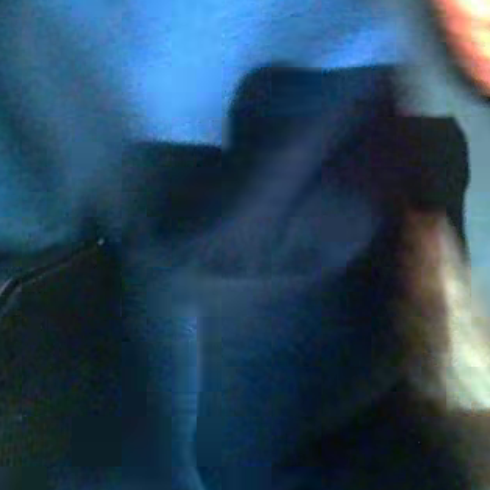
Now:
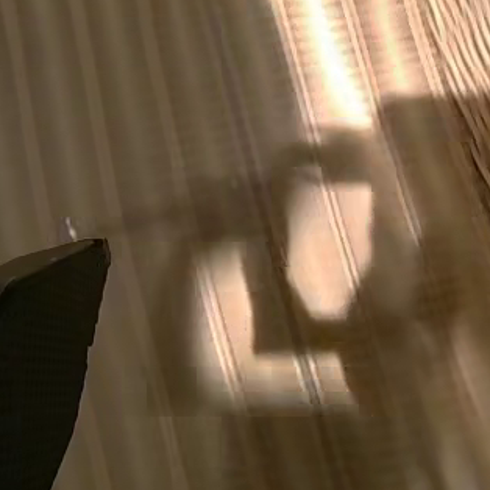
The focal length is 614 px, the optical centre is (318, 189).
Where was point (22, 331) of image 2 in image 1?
on the gripper
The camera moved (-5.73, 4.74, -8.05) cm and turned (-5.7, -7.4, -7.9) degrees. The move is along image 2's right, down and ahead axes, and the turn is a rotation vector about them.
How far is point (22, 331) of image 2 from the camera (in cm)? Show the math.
Match in image 1: it moves with the camera, so can't triangulate
Estimated depth ≈ 7.8 cm
